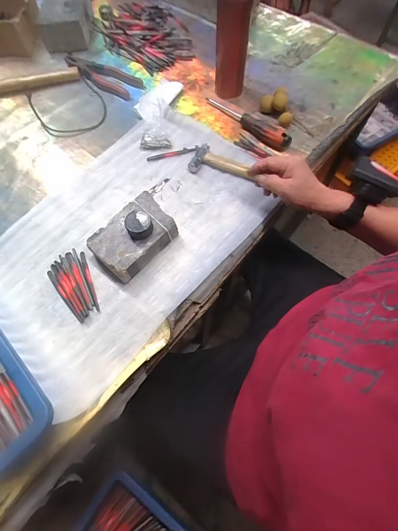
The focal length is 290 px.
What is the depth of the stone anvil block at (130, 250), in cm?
43.4
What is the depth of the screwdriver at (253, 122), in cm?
54.8
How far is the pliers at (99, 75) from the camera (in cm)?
64.4
